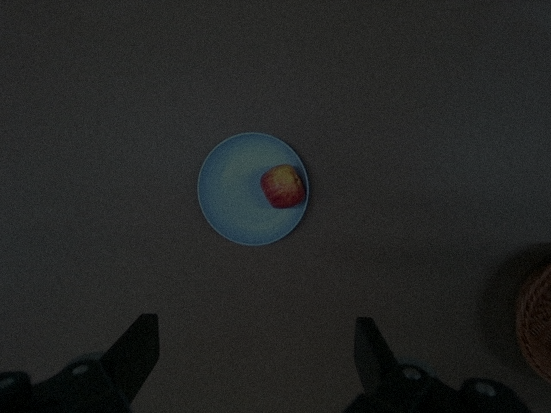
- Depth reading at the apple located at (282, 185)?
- 530 millimeters.
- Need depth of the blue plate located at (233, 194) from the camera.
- 613 millimeters.
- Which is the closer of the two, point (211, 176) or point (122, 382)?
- Point (122, 382).
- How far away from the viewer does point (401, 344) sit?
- 611 millimeters.
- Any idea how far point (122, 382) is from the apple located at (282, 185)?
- 429 millimeters.
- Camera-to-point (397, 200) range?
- 587 millimeters.
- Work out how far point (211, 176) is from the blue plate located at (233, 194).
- 51 millimeters.
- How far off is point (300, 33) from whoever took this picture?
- 578 millimeters.
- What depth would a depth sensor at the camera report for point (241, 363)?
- 653 millimeters.
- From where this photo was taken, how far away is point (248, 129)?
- 605 millimeters.
